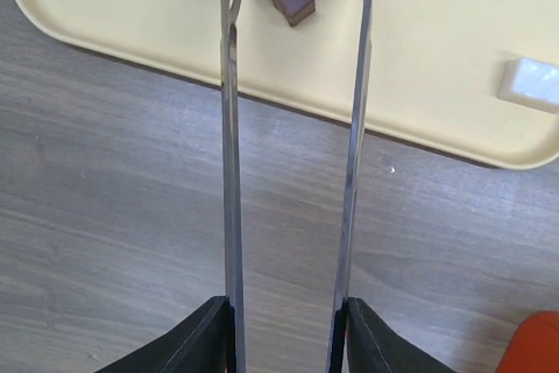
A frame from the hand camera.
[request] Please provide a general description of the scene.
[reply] A pale yellow tray rests on a grey-brown wood-grain surface, holding a whitish block on the right and a dark purplish-brown piece near the top edge. Two thin metallic strips extend up the middle of the view from black gripper parts at the bottom. A rounded red-orange object is partly visible in the lower right corner.
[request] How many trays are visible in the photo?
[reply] There is one tray visible in the photo.
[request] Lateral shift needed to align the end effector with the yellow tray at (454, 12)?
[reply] right: 0.086 meters
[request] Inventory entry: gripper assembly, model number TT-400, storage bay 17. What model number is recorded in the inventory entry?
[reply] Model number TT-400.
